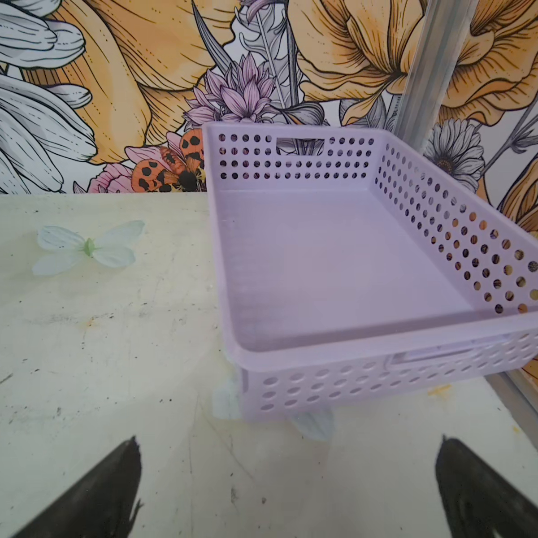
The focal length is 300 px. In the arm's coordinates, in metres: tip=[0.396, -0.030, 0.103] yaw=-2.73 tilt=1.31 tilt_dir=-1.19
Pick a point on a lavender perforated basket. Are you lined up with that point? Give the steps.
Lavender perforated basket: pixel (386, 288)
Spot straight below the gripper: (271, 532)
Offset right in the image ≈ 0.110 m
Offset up in the image ≈ 0.187 m
Image right, in the arm's axes = (cos(yaw), sin(yaw)) = (cos(-2.73), sin(-2.73)) = (-0.916, -0.400)
Image up, in the arm's axes = (-sin(yaw), cos(yaw)) = (0.400, -0.916)
Move = offset right * image right + offset up * image up = 0.110 * (-0.916, -0.400) + 0.187 * (0.400, -0.916) = (-0.026, -0.215) m
New position = tip + move = (0.396, -0.030) + (-0.026, -0.215) = (0.370, -0.245) m
Length of the move = sqrt((-0.026)^2 + (-0.215)^2) = 0.217 m
Lined up (within 0.02 m)? 0.217 >= 0.02, so no
